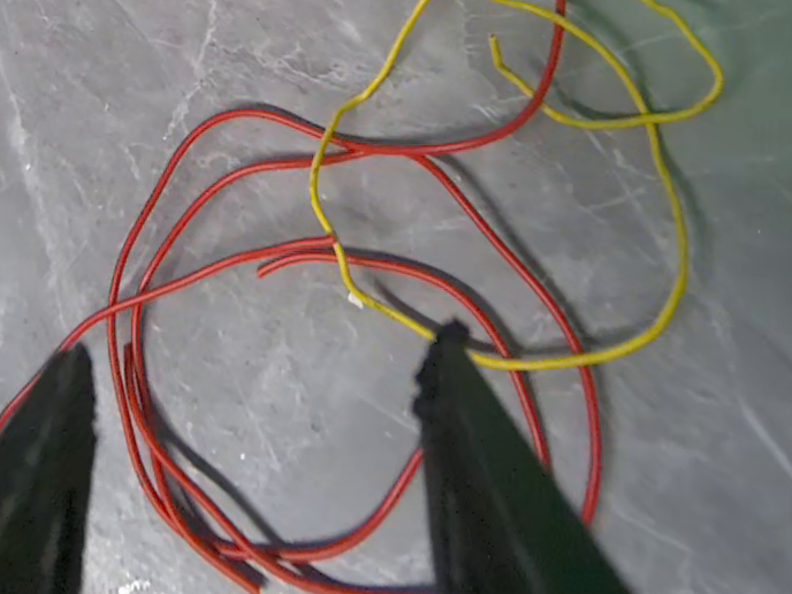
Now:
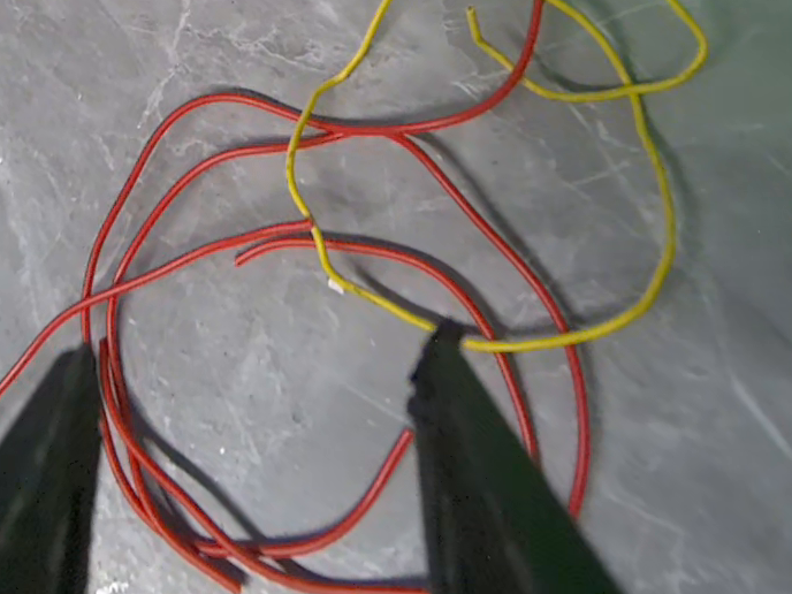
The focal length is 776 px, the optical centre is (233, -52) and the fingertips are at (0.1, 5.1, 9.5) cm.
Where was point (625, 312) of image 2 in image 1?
[639, 336]
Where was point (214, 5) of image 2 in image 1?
[240, 21]
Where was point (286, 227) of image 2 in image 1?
[308, 242]
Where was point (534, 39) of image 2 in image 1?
[554, 67]
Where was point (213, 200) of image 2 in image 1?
[237, 213]
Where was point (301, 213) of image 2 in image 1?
[323, 229]
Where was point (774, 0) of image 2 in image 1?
[789, 35]
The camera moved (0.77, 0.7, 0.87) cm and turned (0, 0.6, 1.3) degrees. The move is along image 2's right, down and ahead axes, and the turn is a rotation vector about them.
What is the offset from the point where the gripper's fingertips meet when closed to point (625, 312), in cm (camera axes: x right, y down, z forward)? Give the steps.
In image 1: (639, 336)
Lens distortion: small, but non-square pixels can throw off triangulation
Depth ≈ 22.9 cm
Right of the camera ≈ 11.5 cm
Down from the camera ≈ 10.1 cm
Offset = (right, down, depth) - fingertips = (11.5, 10.1, 22.9) - (0.1, 5.1, 9.5) = (11.4, 5.0, 13.4) cm
Between the fingers? no
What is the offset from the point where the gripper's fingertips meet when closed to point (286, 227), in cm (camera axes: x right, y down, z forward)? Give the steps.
In image 1: (308, 242)
Lens distortion: small
Corrected for the turn = (308, 242) rotated by (0, -0.6, -1.3) degrees = (306, 240)
Parallax in x = 306 - 286 = 20 px
Pixels from centre = 306 - 233 = 73 px
Depth = (focal length × move right - pixels from centre × move ahead) / parallax = (776 × 0.77 - 73 × 0.87) / 20 = (597.52 - 63.51) / 20 = 534.01 / 20 = 26.7 cm
Right of the camera ≈ 1.8 cm
Down from the camera ≈ 9.0 cm
Offset = (right, down, depth) - fingertips = (1.8, 9.0, 26.7) - (0.1, 5.1, 9.5) = (1.7, 3.9, 17.2) cm
Between the fingers? no
